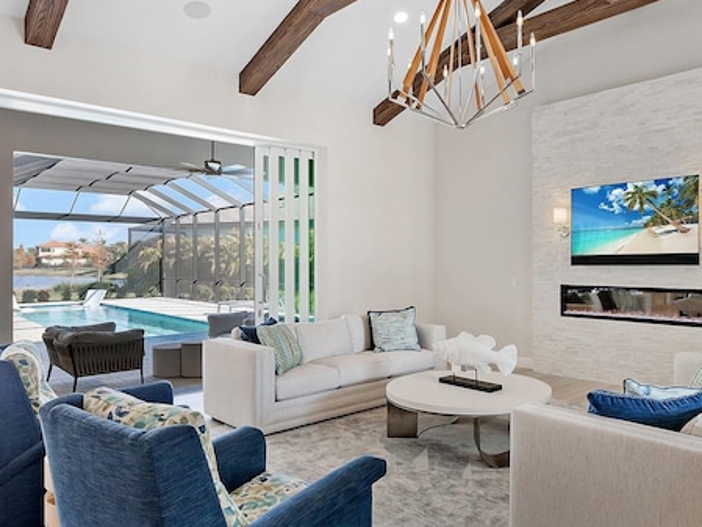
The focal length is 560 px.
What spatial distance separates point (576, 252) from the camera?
5.93 m

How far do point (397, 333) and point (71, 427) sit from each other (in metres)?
4.11

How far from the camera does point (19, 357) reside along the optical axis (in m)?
2.57

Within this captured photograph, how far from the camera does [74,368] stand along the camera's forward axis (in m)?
5.69

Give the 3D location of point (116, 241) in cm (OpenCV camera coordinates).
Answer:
(-506, -45, 1265)

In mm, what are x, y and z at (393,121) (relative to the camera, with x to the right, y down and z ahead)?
(558, -1825, 7275)

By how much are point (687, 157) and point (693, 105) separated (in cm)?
47

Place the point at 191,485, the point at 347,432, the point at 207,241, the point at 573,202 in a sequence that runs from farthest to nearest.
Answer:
the point at 207,241 > the point at 573,202 > the point at 347,432 > the point at 191,485

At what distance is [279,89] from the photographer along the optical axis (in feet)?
20.3

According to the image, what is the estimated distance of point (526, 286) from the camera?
6.54 m

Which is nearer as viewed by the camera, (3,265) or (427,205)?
(3,265)

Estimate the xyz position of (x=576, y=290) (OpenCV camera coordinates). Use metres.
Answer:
(2.47, 0.29, 5.95)

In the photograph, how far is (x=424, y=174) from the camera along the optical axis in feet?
25.0

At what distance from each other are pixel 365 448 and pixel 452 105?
506 cm

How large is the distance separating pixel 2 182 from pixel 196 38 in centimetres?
290

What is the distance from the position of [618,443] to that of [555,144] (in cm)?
482

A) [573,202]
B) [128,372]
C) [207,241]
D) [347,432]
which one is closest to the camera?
[347,432]

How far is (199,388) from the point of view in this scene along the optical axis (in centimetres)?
599

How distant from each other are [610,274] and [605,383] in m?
1.15

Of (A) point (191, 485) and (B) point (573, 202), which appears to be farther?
(B) point (573, 202)

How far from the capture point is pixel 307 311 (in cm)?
668

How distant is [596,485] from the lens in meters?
2.00

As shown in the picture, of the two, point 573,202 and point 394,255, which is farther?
point 394,255
